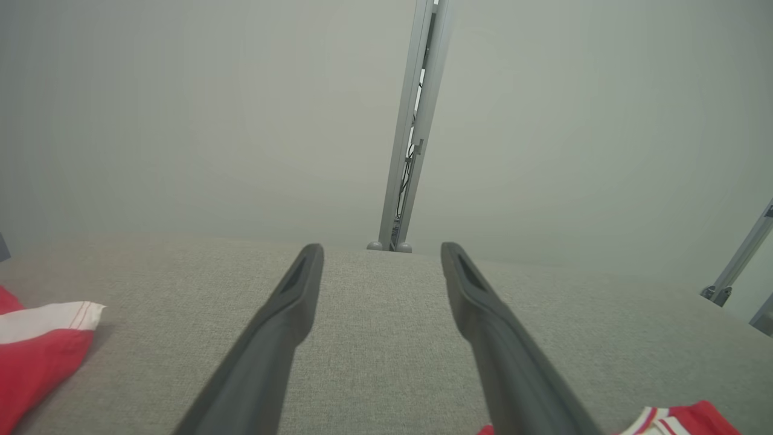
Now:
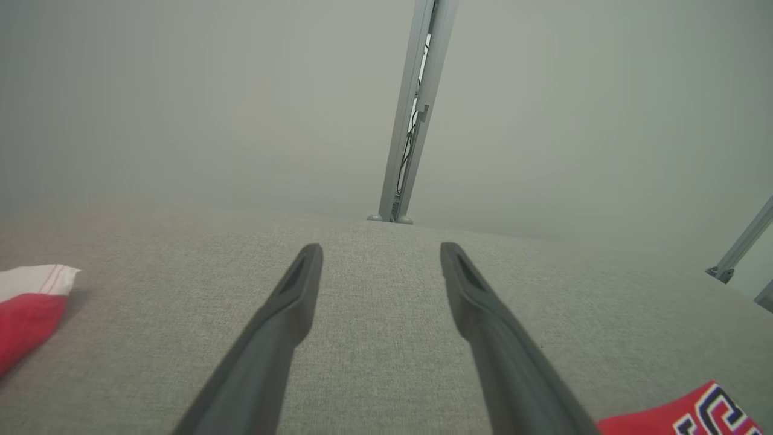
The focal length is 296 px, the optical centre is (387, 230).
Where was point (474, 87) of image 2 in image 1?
[466, 121]
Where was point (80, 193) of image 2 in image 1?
[93, 224]
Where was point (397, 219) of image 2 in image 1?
[397, 245]
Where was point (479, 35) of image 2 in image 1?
[468, 74]
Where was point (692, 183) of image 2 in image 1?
[682, 204]
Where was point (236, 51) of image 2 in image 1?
[244, 93]
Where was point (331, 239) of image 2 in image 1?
[333, 270]
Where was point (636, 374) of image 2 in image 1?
[620, 397]
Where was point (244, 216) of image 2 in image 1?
[251, 249]
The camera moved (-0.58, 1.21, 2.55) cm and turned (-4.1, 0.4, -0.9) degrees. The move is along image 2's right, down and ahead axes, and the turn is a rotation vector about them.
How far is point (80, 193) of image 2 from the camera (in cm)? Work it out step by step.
Same point in image 1: (93, 224)
Lens distortion: too large to triangulate
Depth by eye ≈ 64.2 cm
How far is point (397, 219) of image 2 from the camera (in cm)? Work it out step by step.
Same point in image 1: (397, 245)
Lens distortion: small
With the camera's turn undone = (397, 245) rotated by (4.1, -0.4, 0.9) degrees = (395, 224)
Parallax in y = 224 − 219 = 5 px, too small to triangulate
Depth by eye ≈ 74.4 cm
